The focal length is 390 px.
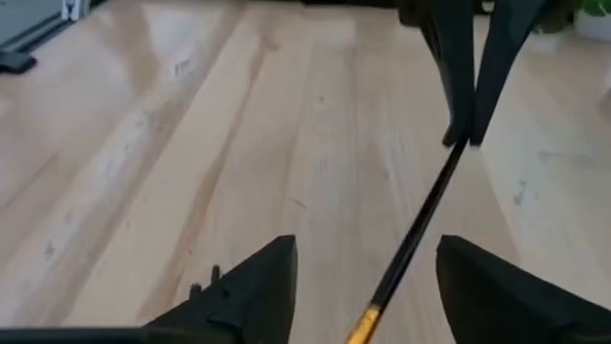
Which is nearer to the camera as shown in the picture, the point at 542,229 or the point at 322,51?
the point at 542,229

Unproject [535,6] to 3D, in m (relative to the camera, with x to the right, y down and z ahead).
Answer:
(0.090, -0.065, 0.147)

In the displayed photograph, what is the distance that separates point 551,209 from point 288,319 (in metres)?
0.233

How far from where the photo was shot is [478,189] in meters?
0.262

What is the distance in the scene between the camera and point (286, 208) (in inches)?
9.81

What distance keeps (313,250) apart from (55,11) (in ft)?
1.531

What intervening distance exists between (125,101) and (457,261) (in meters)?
0.328

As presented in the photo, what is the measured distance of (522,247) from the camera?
22.7 cm

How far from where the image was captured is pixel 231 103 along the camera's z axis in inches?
13.42

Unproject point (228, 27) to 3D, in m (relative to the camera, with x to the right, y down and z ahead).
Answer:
(-0.091, -0.170, 0.463)

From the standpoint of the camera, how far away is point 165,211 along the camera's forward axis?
0.821 feet

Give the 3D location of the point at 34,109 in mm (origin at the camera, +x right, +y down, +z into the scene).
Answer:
(-221, -51, 325)

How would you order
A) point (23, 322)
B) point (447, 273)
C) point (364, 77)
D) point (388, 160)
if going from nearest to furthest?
point (447, 273), point (23, 322), point (388, 160), point (364, 77)

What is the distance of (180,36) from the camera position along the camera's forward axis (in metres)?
0.444

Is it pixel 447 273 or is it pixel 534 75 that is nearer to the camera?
pixel 447 273

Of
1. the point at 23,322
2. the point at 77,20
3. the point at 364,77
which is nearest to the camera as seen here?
the point at 23,322

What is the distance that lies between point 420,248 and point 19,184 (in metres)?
0.268

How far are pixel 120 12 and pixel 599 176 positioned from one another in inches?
21.17

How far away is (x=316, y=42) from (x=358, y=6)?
0.140 metres

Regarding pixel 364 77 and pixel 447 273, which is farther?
pixel 364 77

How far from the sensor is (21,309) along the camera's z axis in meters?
0.196

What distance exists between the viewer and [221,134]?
308 mm

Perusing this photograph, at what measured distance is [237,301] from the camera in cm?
6.7
